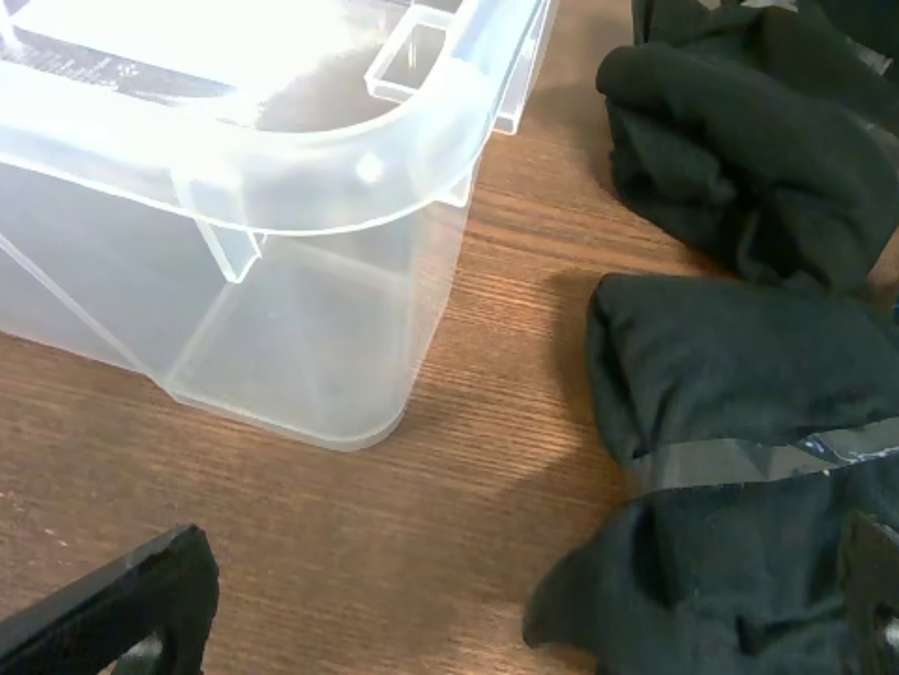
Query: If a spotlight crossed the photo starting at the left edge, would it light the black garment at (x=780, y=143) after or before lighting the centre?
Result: after
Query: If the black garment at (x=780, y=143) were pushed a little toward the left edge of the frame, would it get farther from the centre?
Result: no
